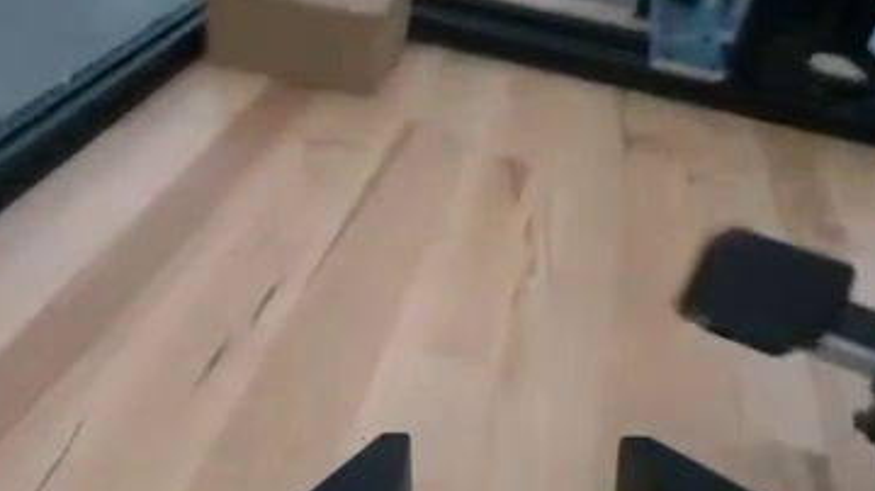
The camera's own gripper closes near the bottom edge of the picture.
I need to move sideways to line up with the cardboard box @ (309, 1), and the move is 9.2 cm to the left.
Aligning the fingers with the cardboard box @ (309, 1), as seen in the wrist camera, takes a vertical move of 8.5 cm up.
